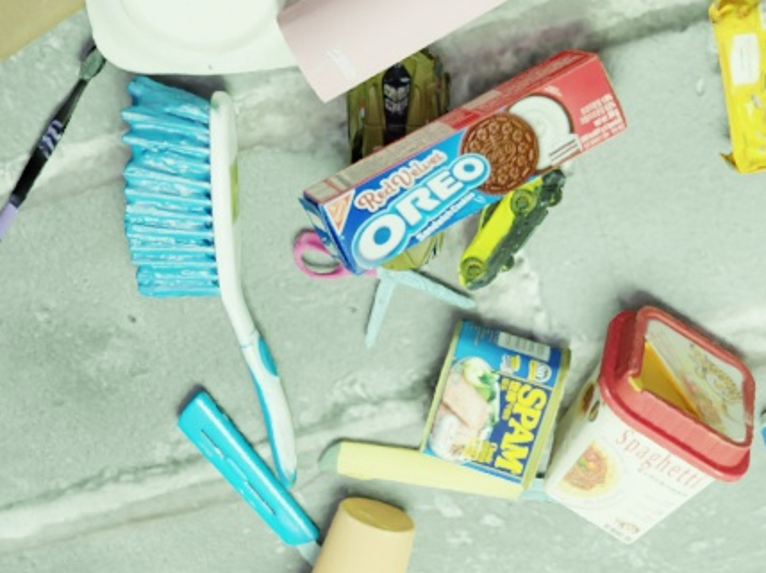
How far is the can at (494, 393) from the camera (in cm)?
114.6
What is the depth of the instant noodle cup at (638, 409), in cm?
111.6
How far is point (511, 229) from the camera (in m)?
1.092
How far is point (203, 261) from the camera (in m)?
1.119
